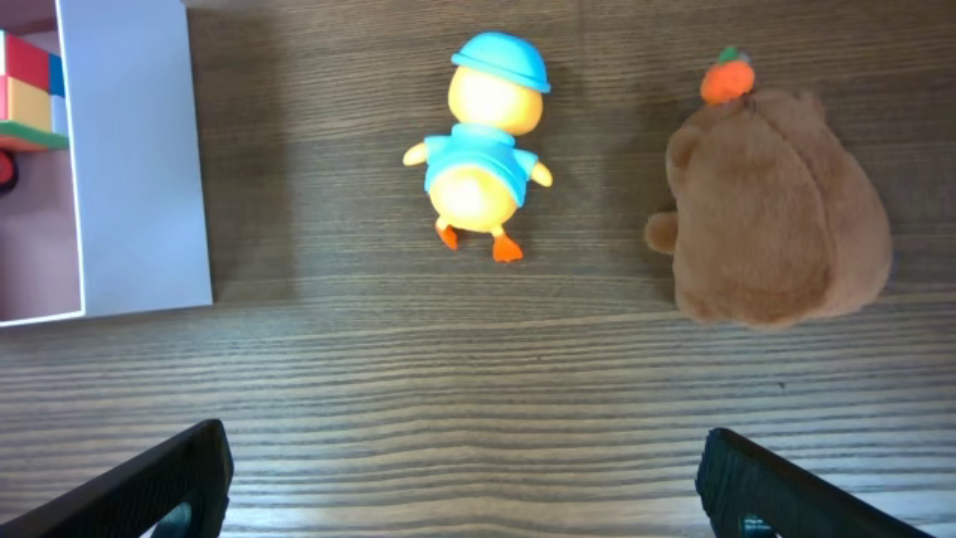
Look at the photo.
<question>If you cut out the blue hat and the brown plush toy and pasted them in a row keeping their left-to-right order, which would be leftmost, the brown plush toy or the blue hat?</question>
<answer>the blue hat</answer>
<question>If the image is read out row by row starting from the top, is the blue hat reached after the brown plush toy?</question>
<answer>no</answer>
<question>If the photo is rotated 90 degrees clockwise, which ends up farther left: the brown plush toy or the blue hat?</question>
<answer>the brown plush toy</answer>
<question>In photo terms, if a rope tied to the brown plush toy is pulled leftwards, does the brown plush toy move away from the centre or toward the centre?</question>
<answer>toward the centre</answer>
